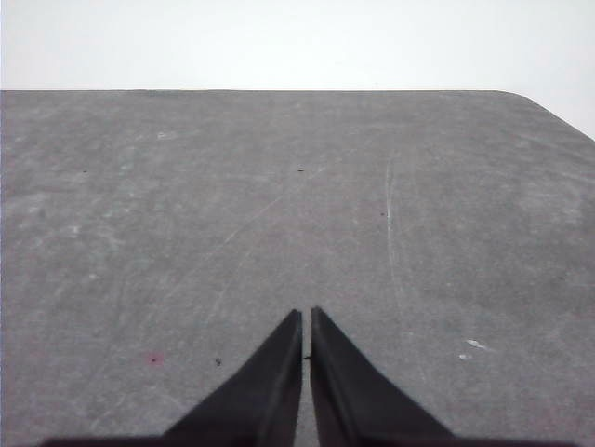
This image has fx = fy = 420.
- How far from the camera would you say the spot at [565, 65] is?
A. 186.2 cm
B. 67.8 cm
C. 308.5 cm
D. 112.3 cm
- B
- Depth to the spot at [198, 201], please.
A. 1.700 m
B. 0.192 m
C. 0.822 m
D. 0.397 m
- D
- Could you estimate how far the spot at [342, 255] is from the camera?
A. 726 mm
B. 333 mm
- B
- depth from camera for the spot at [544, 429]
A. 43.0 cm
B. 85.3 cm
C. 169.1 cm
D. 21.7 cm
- D
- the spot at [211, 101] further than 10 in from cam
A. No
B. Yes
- B
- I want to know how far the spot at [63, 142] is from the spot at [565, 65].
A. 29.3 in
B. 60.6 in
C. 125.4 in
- A
